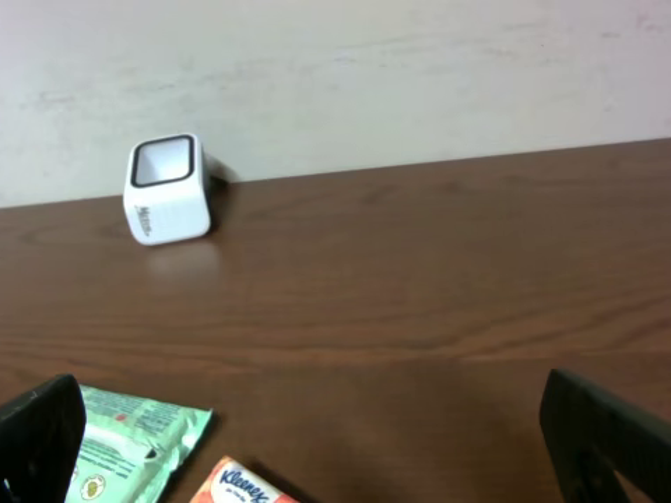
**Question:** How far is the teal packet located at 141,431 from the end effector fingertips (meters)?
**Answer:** 0.207

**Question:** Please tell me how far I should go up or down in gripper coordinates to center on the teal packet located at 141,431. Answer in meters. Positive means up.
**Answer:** -0.135

